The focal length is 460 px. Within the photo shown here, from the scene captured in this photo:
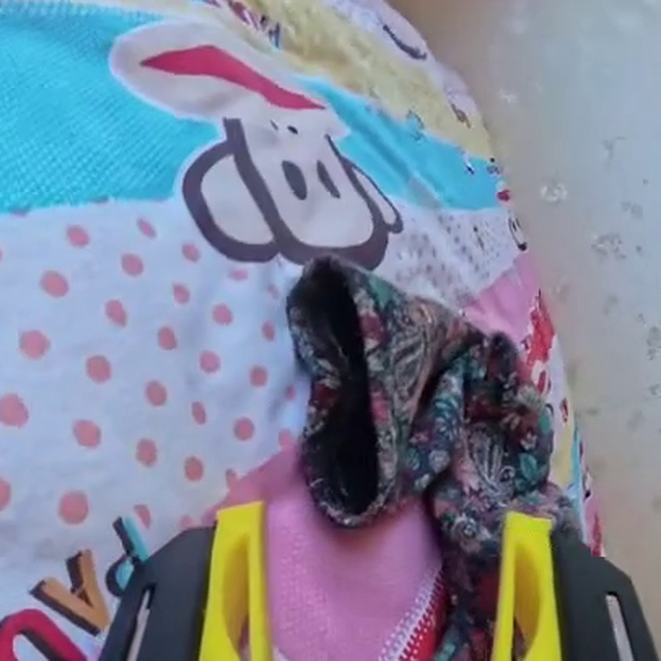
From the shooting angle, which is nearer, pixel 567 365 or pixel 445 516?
pixel 445 516

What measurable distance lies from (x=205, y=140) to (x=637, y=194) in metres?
0.913

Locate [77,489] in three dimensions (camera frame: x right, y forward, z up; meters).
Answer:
(-0.074, 0.117, -0.039)

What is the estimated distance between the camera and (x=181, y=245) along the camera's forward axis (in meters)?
0.192

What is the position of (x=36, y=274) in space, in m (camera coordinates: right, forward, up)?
(-0.092, 0.137, 0.025)

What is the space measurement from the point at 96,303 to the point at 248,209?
0.109m

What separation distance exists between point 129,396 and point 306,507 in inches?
3.46

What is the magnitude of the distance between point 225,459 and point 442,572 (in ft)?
0.495

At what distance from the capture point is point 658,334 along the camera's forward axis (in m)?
0.867

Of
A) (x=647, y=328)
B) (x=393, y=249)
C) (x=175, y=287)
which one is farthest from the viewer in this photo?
(x=647, y=328)

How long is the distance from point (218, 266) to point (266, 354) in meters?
0.044

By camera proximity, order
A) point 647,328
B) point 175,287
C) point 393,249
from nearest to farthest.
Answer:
point 175,287 → point 393,249 → point 647,328

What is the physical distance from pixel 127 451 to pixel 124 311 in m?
0.050

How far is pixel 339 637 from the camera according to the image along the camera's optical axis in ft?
0.524

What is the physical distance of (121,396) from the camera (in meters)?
0.143

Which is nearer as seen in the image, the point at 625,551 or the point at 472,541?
the point at 472,541

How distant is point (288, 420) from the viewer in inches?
7.99

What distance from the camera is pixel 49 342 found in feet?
0.430

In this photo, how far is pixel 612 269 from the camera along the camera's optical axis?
883 millimetres

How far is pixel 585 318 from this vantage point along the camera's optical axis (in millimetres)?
930

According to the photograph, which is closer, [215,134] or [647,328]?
[215,134]

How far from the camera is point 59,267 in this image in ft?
0.472

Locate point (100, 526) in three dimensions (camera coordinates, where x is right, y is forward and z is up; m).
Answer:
(-0.069, 0.117, -0.051)
